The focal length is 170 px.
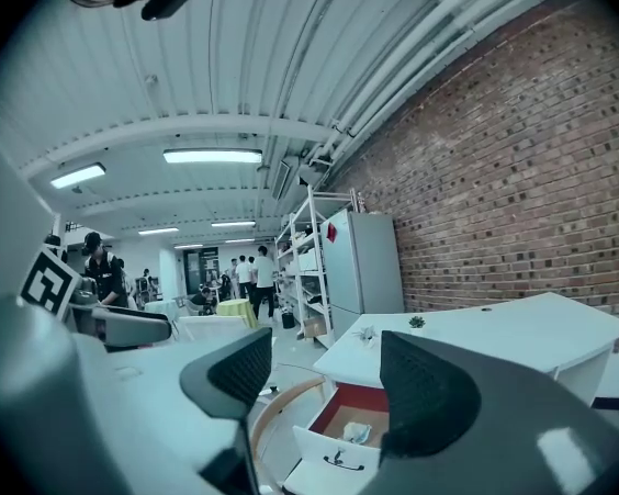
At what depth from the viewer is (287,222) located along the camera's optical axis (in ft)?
11.10

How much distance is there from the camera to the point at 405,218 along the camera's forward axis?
1335 mm

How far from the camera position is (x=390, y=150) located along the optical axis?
138.4 centimetres

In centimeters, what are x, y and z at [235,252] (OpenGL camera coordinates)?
(-213.0, -15.4, -463.4)

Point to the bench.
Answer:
[488, 335]

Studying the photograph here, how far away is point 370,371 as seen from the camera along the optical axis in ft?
1.39

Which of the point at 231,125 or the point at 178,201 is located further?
the point at 178,201

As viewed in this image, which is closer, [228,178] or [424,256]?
[424,256]

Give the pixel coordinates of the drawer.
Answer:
(340, 456)

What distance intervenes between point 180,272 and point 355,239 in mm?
5465

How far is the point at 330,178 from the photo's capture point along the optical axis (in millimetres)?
2539

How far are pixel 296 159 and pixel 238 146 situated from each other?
2.806 ft

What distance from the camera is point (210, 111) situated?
138.5cm

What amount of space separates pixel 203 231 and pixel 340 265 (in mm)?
4498

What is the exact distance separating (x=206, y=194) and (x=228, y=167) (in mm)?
970

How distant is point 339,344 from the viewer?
64.5 cm

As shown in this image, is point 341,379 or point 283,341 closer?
point 341,379

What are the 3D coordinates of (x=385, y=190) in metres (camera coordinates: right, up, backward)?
(0.757, 0.579, -1.518)

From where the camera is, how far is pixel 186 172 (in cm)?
242.2
